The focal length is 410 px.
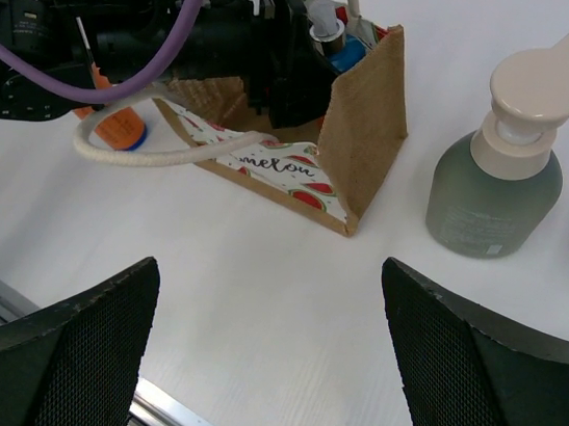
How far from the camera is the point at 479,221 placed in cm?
31.1

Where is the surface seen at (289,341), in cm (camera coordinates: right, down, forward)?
(0.5, 12.2, 38.9)

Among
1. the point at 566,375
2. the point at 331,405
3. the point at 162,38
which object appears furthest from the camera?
the point at 331,405

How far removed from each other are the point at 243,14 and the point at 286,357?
0.970 feet

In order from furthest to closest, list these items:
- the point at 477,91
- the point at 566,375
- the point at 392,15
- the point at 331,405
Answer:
the point at 392,15
the point at 477,91
the point at 331,405
the point at 566,375

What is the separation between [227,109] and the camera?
488 mm

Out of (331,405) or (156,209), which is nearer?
(331,405)

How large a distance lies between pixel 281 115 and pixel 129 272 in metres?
0.22

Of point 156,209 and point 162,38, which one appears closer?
point 162,38

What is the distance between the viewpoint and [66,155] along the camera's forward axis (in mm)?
559

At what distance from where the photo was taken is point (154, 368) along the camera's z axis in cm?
40.6

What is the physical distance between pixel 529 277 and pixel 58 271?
0.50m

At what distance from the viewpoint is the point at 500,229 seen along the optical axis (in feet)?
1.02

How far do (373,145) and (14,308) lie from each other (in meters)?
0.45

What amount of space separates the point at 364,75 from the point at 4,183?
529mm

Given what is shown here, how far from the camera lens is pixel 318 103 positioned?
0.33 meters

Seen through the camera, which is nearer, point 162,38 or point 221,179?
point 162,38

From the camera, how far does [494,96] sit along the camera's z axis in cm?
21.8

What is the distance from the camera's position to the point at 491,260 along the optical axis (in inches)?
14.86

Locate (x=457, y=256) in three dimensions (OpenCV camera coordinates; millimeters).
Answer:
(163, 41, 386)

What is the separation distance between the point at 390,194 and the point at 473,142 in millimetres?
160

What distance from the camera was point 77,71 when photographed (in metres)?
0.26

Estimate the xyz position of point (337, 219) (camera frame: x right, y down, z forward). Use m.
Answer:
(0.054, 0.007, 0.415)
